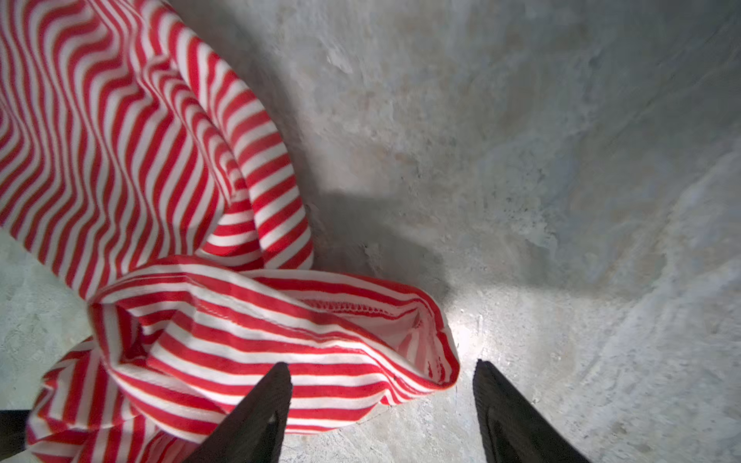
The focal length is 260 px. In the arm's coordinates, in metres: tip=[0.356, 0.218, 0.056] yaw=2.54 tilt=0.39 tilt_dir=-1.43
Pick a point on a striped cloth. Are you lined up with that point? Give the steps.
Striped cloth: pixel (150, 198)
Spot straight below the gripper: (401, 313)
Error right in the image ≈ -0.151 m
Error up in the image ≈ 0.055 m
Image right, in the arm's axes = (cos(yaw), sin(yaw)) = (cos(2.54), sin(2.54)) = (-0.824, 0.566)
Image up, in the arm's axes = (-sin(yaw), cos(yaw)) = (-0.566, -0.824)
Move = error right × image right + error up × image up = -0.151 × (-0.824, 0.566) + 0.055 × (-0.566, -0.824) = (0.093, -0.131) m
Goal = tip + move = (0.356, 0.218) + (0.093, -0.131) = (0.449, 0.087) m
Length of the move = √(0.093² + (-0.131)²) = 0.161 m
Lined up (within 0.02 m)? 0.161 ≥ 0.02, so no
